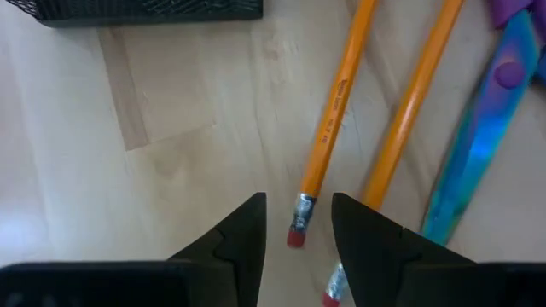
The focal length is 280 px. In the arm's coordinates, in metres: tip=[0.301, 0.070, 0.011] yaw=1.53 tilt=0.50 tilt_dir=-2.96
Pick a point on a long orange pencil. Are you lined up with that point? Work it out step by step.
Long orange pencil: pixel (333, 116)
Going straight down, the gripper lands at: (301, 203)
Error right in the image: about 0.014 m
Error up in the image: about 0.038 m
Image right, in the arm's axes = (cos(yaw), sin(yaw)) = (cos(1.53), sin(1.53)) = (0.041, 0.999)
Image up, in the arm's axes = (-sin(yaw), cos(yaw)) = (-0.999, 0.041)
Move = error right * image right + error up * image up = 0.014 * (0.041, 0.999) + 0.038 * (-0.999, 0.041) = (-0.037, 0.016) m
Goal = tip + move = (0.301, 0.070) + (-0.037, 0.016) = (0.264, 0.086) m
Distance to move = sqrt((-0.037)^2 + 0.016^2) = 0.040 m
Lined up (within 0.02 m)? 0.040 >= 0.02, so no
